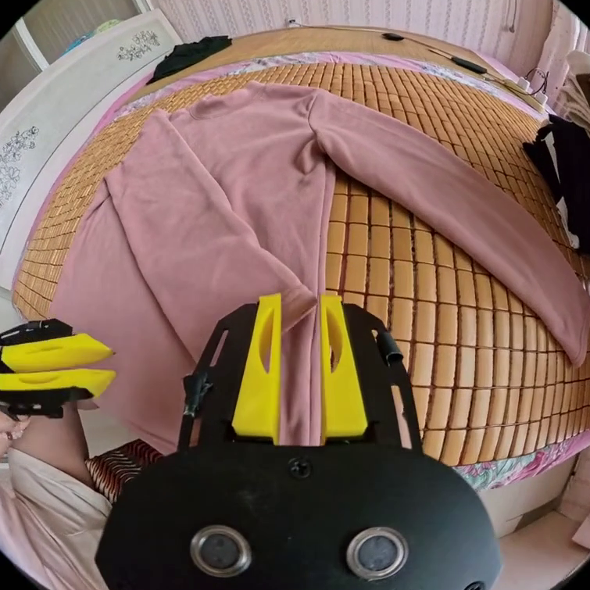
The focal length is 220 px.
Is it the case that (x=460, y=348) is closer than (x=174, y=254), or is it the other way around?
(x=460, y=348)

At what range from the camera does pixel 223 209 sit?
286 mm

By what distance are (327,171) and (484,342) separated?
310 mm

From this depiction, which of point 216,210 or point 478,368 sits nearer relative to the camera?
point 478,368

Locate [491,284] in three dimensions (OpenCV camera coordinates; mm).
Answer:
(253, -14, 212)

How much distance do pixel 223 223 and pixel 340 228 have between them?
15.6 centimetres

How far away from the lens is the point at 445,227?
0.773ft

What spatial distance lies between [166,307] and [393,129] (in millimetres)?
474

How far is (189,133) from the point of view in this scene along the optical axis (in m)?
0.393

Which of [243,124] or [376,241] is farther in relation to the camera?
[243,124]

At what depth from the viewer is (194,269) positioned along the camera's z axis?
0.884 feet

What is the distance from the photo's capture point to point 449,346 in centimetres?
20.2

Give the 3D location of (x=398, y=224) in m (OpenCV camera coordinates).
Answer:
(0.133, -0.091, 0.254)

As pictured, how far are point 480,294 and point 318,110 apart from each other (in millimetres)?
429

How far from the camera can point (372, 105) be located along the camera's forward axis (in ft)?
1.151

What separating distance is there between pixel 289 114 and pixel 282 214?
0.269 m

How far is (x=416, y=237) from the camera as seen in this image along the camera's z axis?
245 millimetres

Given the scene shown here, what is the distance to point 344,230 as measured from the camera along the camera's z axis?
26.4 centimetres

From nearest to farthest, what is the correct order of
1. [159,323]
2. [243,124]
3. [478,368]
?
[478,368]
[159,323]
[243,124]

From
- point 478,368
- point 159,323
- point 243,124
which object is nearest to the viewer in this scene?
point 478,368

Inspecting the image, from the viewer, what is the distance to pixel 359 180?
27.7cm

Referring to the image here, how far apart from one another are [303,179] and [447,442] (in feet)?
1.264

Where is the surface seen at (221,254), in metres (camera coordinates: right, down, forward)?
(-0.093, -0.052, 0.267)
